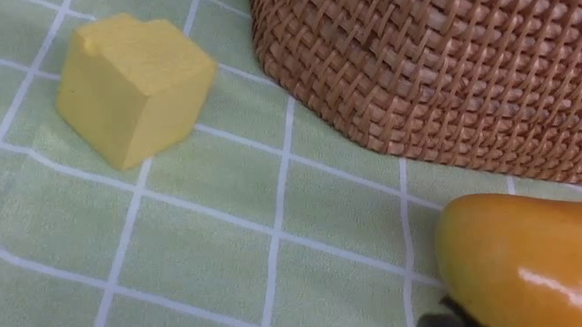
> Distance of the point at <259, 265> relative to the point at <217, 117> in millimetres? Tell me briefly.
Somewhere around 63 mm.
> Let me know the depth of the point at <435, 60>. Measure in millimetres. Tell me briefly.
Roughly 271 mm from the viewpoint.
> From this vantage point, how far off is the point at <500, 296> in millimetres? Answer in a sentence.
The camera is 230 mm from the point at <500, 296>.
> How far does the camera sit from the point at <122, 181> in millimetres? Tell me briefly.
About 246 mm.
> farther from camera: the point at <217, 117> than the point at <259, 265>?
yes
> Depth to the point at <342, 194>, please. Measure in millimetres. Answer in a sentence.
It's 284 mm away.
